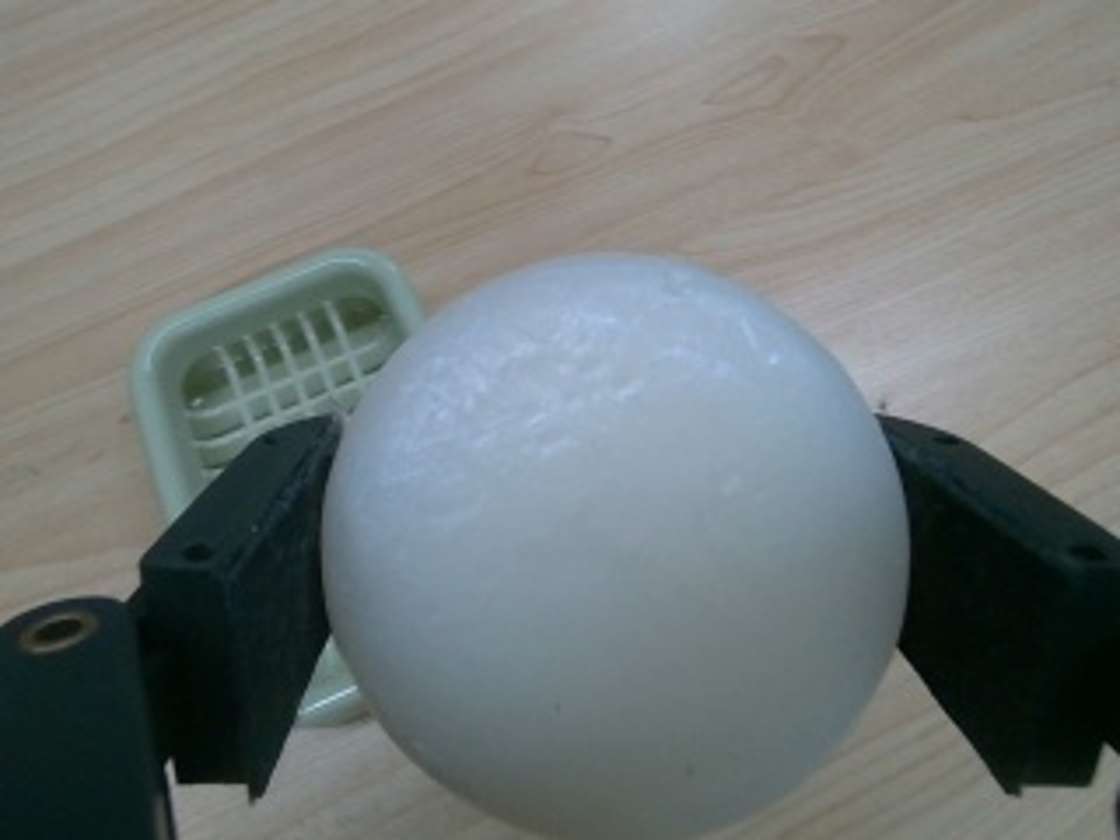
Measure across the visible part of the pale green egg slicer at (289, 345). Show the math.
Actual size ≈ 8.4 cm
Edge pixels: (141, 436), (401, 277)
Size in pixels = √((401 - 141)² + (436 - 277)²) = 305 px
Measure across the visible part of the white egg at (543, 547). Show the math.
Actual size ≈ 6.1 cm
Edge pixels: (327, 547), (904, 547)
Size in pixels = 904 - 327 = 577 px
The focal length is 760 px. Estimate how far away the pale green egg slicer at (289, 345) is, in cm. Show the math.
Distance from the camera = focal length × actual size / size in pixels = 760 × 8.4 / 305 = 20.9 cm
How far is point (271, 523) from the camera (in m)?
0.075
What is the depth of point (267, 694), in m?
0.074
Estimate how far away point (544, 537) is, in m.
0.073
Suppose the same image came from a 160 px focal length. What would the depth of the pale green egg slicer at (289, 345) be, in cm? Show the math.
Distance from the camera = focal length × actual size / size in pixels = 160 × 8.4 / 305 = 4.4 cm
